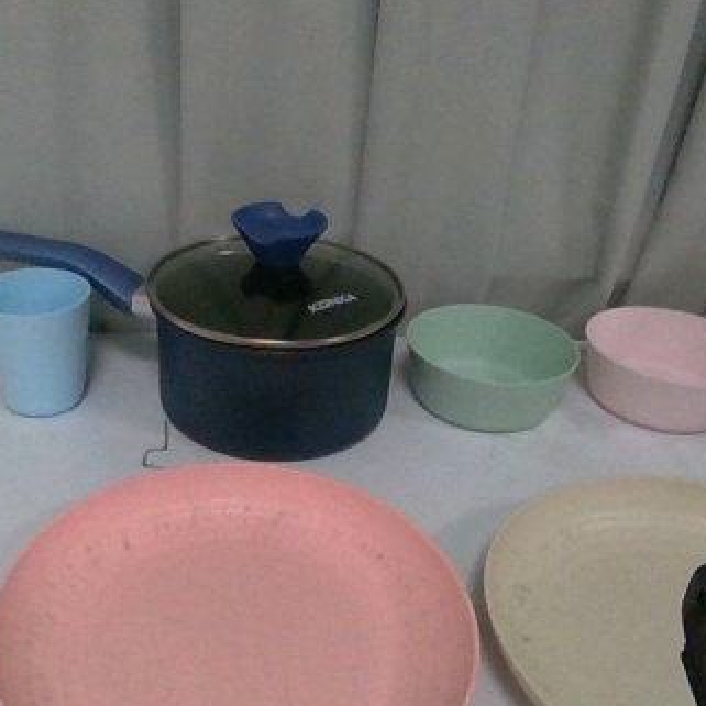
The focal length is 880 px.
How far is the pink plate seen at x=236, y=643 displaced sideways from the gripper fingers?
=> Left by 0.4 centimeters.
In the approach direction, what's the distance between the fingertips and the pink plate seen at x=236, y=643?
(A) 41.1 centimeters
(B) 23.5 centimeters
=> B
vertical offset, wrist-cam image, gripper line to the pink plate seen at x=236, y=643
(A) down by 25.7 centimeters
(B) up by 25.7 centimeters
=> A
